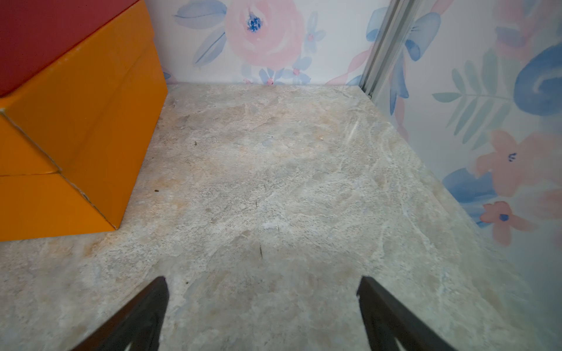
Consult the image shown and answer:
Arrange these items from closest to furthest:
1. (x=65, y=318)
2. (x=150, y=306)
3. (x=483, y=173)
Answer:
1. (x=150, y=306)
2. (x=65, y=318)
3. (x=483, y=173)

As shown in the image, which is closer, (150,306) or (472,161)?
(150,306)

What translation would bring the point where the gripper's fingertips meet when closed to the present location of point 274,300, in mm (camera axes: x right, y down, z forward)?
(4, 39, 57)

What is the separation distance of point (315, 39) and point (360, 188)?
0.289m

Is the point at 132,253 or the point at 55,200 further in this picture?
the point at 132,253

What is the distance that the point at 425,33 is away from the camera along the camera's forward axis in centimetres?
30.9

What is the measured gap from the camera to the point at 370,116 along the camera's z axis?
330 millimetres

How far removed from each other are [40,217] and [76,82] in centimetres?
10.0

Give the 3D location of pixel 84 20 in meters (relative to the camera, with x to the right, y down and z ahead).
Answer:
(-0.143, -0.113, 0.153)

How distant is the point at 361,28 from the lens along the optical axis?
14.25 inches

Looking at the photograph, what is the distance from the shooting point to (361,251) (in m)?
0.181

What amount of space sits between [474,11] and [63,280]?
501 millimetres

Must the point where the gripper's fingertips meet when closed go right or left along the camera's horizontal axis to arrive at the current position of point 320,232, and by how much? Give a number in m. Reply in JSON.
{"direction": "right", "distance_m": 0.050}

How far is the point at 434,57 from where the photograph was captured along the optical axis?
0.977ft

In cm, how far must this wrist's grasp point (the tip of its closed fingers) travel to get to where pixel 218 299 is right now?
7.7

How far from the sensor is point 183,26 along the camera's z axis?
1.107ft

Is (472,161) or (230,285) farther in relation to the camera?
(472,161)

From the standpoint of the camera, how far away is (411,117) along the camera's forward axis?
0.346 meters

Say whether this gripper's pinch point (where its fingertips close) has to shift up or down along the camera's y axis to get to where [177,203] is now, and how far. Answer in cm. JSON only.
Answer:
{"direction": "up", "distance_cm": 2.4}

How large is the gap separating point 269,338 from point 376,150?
0.809ft

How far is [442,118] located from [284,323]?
341mm

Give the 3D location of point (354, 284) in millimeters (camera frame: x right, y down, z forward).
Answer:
(71, 84, 163)

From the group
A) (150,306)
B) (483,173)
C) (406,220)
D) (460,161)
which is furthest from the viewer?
(460,161)

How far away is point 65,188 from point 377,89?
0.490m

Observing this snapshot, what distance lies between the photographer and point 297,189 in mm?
223

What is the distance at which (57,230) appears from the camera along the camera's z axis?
166 millimetres

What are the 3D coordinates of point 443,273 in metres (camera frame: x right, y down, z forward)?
(0.154, 0.080, 0.173)
